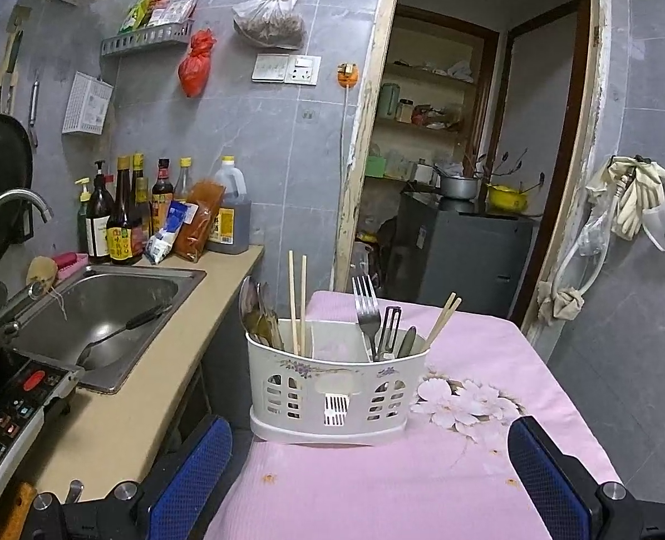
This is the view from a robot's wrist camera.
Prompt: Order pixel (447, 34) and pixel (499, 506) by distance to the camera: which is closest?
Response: pixel (499, 506)

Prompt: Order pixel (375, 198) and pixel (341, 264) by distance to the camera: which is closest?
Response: pixel (341, 264)

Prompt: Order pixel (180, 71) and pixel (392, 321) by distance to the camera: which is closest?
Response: pixel (392, 321)

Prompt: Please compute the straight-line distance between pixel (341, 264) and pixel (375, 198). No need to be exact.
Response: approx. 1.33 m

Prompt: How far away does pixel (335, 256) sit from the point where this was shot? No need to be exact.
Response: approx. 0.98 m

